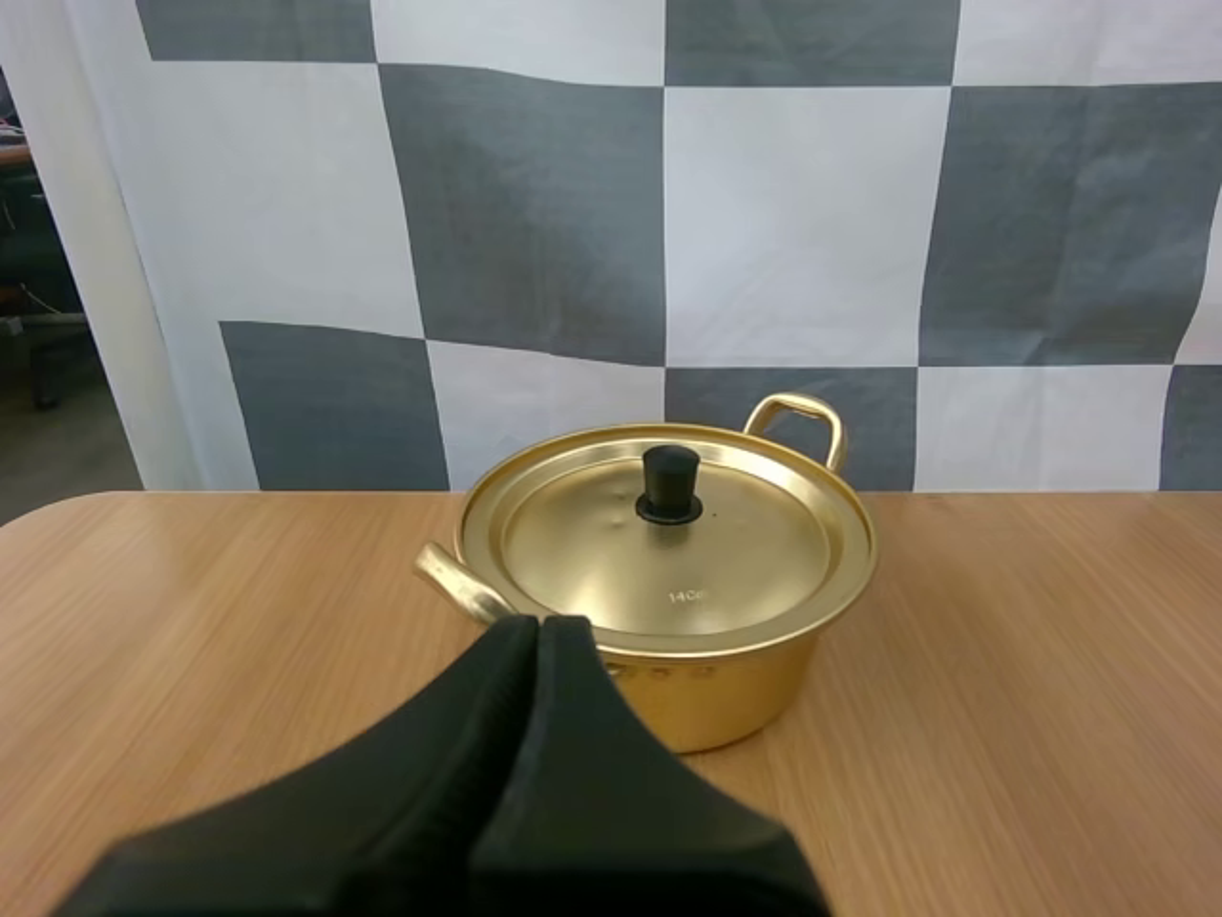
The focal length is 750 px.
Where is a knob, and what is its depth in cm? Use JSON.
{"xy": [669, 501], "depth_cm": 29.6}
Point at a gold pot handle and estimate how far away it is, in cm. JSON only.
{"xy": [778, 402], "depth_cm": 37.1}
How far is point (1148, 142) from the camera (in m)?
0.409
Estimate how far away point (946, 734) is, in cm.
29.5
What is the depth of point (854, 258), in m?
0.437
